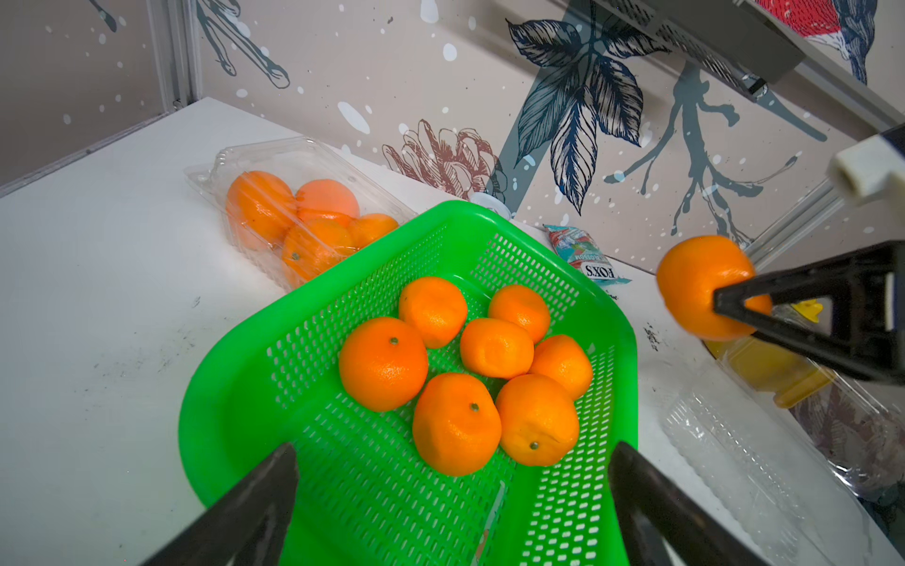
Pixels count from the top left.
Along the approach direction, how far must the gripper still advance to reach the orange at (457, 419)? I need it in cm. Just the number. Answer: 11.1
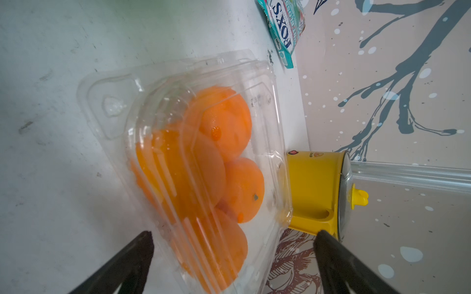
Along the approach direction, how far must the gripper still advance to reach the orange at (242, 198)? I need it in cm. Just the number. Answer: 7.0
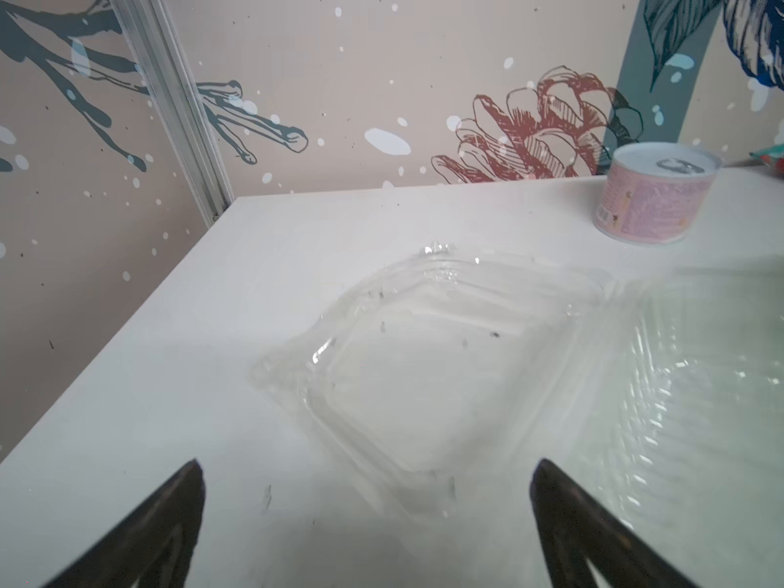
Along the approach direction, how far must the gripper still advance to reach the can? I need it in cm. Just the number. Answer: 21.7
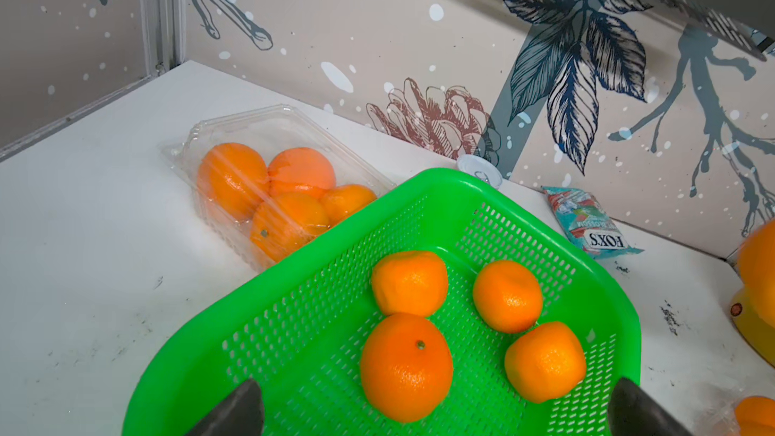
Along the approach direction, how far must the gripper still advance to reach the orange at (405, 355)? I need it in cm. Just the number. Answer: 13.0
